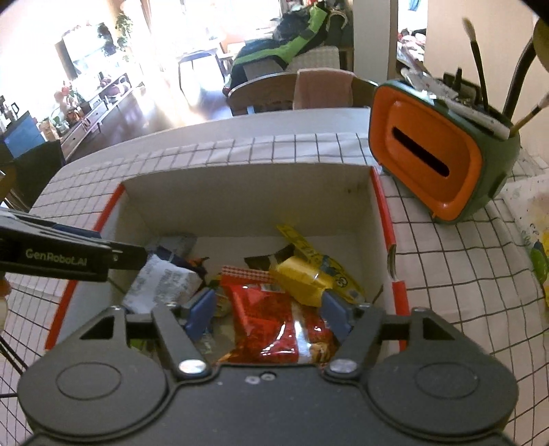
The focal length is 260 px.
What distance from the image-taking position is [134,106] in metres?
2.96

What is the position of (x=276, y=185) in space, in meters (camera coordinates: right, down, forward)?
(0.007, -0.047, 0.247)

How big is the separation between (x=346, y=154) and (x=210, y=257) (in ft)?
0.87

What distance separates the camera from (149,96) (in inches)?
122.12

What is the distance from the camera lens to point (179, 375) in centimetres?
5.1

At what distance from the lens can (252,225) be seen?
294 millimetres

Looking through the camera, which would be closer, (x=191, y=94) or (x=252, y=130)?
(x=252, y=130)

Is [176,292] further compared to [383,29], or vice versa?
[383,29]

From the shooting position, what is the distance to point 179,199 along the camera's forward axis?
0.28 metres

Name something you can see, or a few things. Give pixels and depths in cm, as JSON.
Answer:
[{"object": "red foil snack bag", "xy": [264, 319], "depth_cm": 17.7}, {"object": "yellow wrapped snack", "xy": [302, 278], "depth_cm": 19.5}]

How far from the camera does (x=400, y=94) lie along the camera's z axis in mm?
240

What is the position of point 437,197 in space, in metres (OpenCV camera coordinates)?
(0.203, -0.043, 0.259)

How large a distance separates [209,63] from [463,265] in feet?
12.47

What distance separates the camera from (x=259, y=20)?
10.250 feet

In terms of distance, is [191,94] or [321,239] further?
[191,94]

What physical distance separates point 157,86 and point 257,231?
4167mm

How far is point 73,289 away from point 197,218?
0.540 ft

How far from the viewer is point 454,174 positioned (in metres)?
0.22
